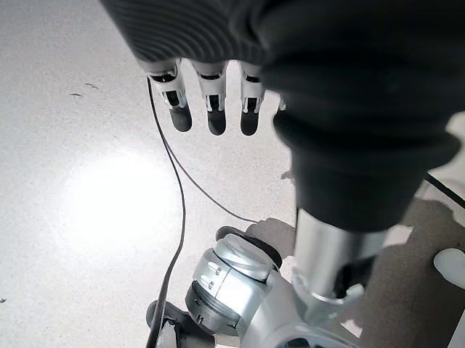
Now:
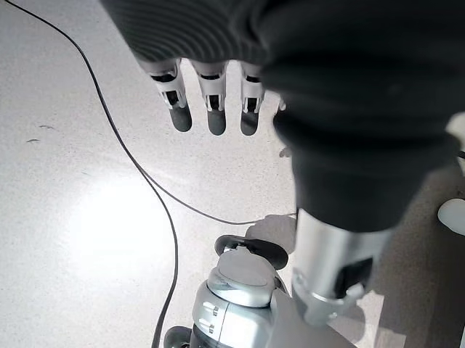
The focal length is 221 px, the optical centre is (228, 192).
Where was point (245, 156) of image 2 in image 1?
[265, 158]
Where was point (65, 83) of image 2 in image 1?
[119, 51]
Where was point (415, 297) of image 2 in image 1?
[393, 333]
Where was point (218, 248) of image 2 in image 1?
[219, 236]
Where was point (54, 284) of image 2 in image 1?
[59, 231]
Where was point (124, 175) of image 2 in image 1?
[150, 148]
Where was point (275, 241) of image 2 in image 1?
[273, 245]
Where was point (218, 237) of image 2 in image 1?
[221, 226]
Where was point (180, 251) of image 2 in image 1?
[183, 231]
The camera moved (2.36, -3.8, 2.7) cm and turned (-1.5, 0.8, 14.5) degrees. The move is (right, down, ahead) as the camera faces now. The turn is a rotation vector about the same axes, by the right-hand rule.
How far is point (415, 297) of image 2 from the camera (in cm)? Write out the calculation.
Same point in image 1: (393, 333)
Lens distortion: small
Without the rotation = (393, 333) rotated by (1.5, -0.8, -14.5) degrees = (415, 280)
Disparity in y = 280 - 297 = -17 px
Pixels from centre = 280 - 192 = 88 px
Depth = (focal length * move down - pixels from centre * move ahead) / disparity = (221 * (-3.8) - 88 * 2.7) / (-17) = (-839.8 - 237.6) / (-17) = -1077.4 / (-17) = 63.4 cm
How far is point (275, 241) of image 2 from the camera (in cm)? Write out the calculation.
Same point in image 1: (273, 245)
Lens distortion: small
Without the rotation = (273, 245) rotated by (1.5, -0.8, -14.5) degrees = (281, 226)
Disparity in y = 226 - 241 = -15 px
Pixels from centre = 226 - 192 = 34 px
Depth = (focal length * move down - pixels from centre * move ahead) / disparity = (221 * (-3.8) - 34 * 2.7) / (-15) = (-839.8 - 91.8) / (-15) = -931.6 / (-15) = 62.1 cm
